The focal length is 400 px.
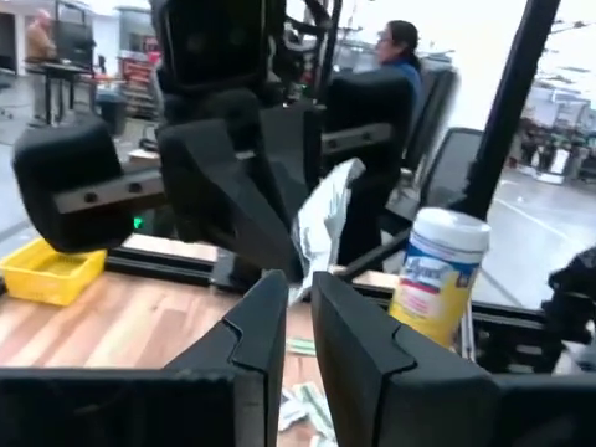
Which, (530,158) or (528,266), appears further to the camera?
(530,158)

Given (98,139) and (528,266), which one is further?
(528,266)

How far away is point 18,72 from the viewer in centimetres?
455.3

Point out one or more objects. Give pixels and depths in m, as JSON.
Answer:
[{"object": "packet", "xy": [328, 212], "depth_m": 0.139}]

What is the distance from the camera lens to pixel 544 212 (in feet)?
16.122

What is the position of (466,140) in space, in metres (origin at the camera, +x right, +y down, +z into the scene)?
(0.890, -0.440, 2.215)

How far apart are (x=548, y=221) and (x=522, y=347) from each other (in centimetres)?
450.5

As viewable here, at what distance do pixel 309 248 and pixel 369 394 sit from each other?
0.235 feet

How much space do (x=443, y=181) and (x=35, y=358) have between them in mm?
2070

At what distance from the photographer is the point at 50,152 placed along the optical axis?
0.163m

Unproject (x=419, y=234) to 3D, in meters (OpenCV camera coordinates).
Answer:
(0.183, 0.016, 0.630)

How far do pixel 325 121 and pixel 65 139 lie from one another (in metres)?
0.129

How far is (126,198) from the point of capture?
0.187m

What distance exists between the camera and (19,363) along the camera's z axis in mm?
460

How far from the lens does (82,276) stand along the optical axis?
2.004 ft

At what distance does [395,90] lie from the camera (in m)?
0.213

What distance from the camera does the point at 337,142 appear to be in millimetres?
217

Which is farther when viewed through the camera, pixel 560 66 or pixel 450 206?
pixel 560 66
